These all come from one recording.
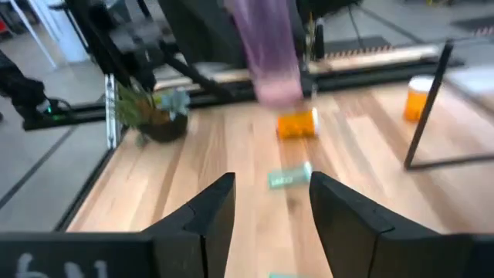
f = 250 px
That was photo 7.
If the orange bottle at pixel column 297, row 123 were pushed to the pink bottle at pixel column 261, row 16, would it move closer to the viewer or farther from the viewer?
closer

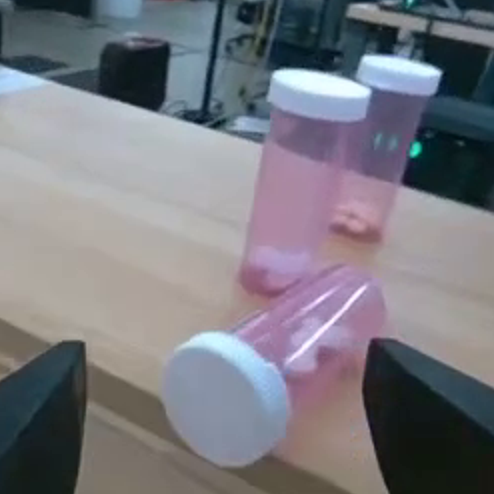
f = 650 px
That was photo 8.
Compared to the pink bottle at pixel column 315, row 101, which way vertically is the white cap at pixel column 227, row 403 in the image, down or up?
down

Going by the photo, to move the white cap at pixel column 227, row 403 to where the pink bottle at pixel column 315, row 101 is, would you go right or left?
right

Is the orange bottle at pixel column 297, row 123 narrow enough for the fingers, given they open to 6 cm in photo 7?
Yes

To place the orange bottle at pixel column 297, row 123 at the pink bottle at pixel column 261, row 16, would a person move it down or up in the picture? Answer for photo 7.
up

